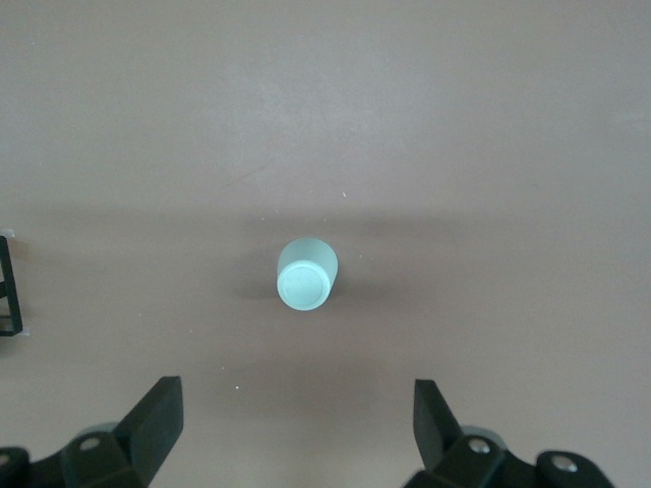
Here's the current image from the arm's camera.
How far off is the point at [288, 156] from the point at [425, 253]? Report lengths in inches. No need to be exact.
Roughly 8 in

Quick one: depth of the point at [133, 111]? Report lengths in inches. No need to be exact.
Roughly 18 in

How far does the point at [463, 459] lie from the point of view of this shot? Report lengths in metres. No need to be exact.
Roughly 0.10 m

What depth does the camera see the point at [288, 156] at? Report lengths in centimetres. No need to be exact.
Roughly 47 cm

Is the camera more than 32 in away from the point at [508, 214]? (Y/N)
N

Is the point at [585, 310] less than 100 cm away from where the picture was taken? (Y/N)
Y

